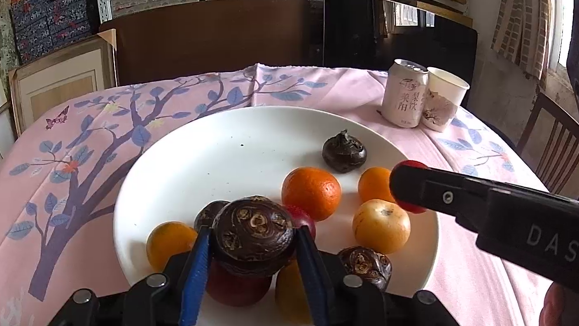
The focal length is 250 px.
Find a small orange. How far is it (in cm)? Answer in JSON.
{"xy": [313, 190], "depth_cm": 17.1}
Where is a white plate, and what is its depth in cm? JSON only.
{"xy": [230, 155], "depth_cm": 26.6}
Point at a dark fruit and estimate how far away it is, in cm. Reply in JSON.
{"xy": [344, 153], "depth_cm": 22.8}
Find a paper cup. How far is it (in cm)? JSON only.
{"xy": [445, 92], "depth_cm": 26.9}
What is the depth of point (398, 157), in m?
0.218
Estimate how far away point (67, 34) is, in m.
0.838
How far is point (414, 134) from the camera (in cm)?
30.8
